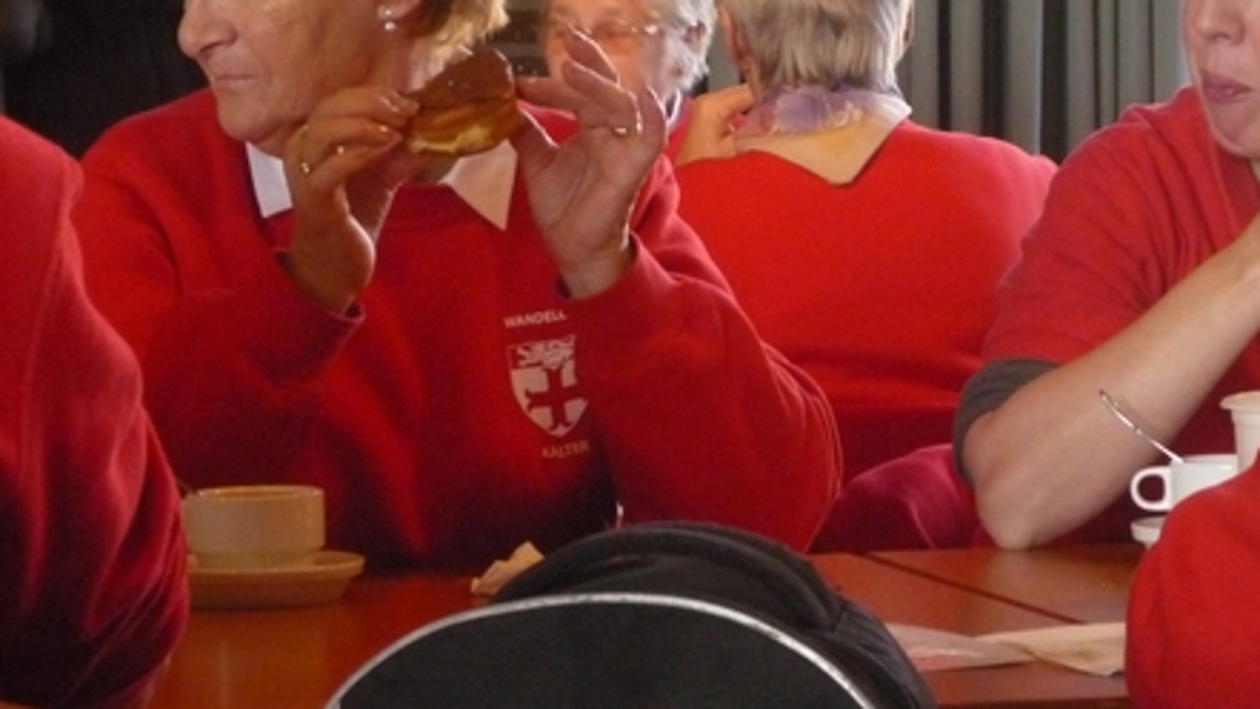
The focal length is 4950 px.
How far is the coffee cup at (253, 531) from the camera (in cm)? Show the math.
Edge pixels: (185, 527), (325, 524)
True size ~ 8.1 cm
Apparent size = sqrt((325 - 185)**2 + (527 - 524)**2) = 140 px
Distance from the camera = focal length * true size / apparent size = 4950 * 8.1 / 140 = 286.4 cm
